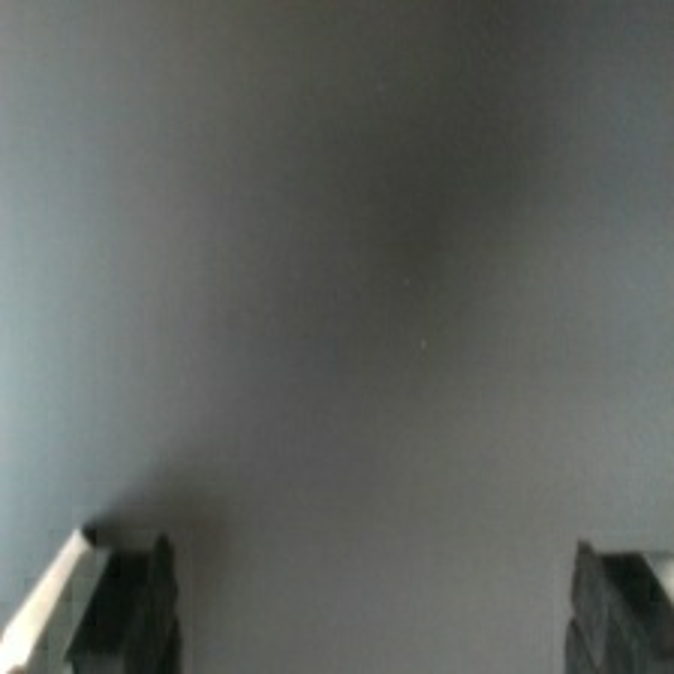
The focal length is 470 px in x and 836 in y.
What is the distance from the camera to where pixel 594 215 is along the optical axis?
127 mm

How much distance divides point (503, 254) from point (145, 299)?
103 mm

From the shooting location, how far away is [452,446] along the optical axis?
14.0cm

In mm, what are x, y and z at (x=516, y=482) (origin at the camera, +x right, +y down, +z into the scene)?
(51, 25, 140)

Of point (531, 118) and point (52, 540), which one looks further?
point (52, 540)

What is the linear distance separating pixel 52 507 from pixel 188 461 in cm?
4.7

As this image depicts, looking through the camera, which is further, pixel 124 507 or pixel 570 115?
pixel 124 507

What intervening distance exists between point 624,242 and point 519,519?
0.171 feet

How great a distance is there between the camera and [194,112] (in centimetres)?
13.2

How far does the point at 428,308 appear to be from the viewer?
0.442 feet

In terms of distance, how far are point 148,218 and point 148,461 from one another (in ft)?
0.141

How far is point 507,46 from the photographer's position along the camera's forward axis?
0.122 metres

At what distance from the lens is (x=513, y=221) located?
0.129m

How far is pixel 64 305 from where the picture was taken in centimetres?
14.3

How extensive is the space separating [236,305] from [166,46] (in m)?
0.044

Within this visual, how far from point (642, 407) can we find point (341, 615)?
0.310ft

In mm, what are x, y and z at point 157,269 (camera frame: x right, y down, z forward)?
(-54, -10, 139)

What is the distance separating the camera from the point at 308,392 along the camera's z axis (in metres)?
0.141

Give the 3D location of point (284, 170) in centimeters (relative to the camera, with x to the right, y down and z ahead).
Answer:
(-1.6, -2.5, 13.2)

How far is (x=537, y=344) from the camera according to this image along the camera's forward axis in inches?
5.26

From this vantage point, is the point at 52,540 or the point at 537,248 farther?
the point at 52,540
